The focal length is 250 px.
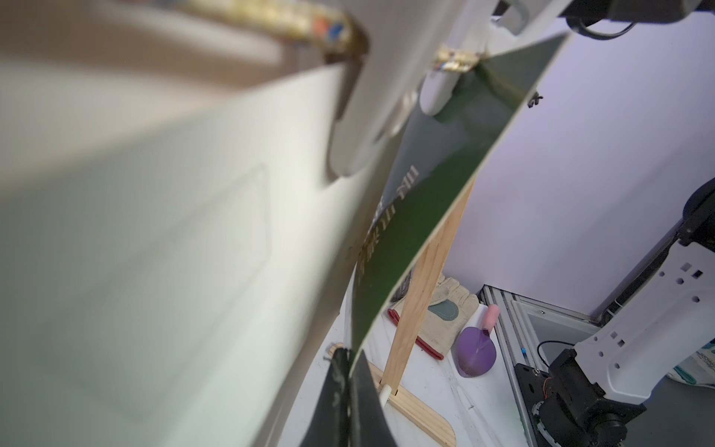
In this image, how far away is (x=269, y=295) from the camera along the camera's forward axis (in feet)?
0.203

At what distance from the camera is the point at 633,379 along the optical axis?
11.73 inches

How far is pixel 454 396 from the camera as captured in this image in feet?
1.404

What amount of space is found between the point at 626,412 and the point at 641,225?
1.351ft

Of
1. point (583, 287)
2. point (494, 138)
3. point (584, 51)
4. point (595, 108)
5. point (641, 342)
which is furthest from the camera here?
point (583, 287)

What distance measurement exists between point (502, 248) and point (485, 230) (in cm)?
6.6

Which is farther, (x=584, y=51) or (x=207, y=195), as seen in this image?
(x=584, y=51)

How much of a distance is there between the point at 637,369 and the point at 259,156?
0.462 m

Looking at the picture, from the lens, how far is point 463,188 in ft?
0.206

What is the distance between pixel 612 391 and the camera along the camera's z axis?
1.010ft

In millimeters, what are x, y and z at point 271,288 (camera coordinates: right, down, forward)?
(-20, 16, 61)

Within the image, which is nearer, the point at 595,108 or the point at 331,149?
the point at 331,149

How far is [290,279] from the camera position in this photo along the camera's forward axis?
67 mm

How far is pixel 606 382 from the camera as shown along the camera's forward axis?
1.026 ft

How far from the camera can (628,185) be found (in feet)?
1.670

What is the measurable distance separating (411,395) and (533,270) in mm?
457

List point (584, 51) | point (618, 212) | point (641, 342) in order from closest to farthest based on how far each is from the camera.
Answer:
point (641, 342) < point (584, 51) < point (618, 212)

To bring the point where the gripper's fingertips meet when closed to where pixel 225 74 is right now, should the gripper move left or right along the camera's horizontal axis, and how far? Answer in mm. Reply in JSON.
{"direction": "left", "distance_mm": 18}

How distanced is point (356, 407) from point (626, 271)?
82.9 centimetres

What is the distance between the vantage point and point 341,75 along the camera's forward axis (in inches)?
1.85

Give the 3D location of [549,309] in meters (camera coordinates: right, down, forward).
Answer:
(0.515, 0.219, 0.655)

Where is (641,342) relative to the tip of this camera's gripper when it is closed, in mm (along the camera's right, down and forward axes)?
(331, 81, 191)

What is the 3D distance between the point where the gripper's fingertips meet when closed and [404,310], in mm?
241

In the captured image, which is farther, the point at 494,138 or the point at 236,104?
the point at 494,138

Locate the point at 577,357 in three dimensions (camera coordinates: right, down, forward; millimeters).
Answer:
(318, 181, 354)

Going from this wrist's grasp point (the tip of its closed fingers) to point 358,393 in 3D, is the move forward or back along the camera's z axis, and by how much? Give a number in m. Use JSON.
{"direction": "back", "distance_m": 0.026}

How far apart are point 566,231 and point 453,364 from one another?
15.45 inches
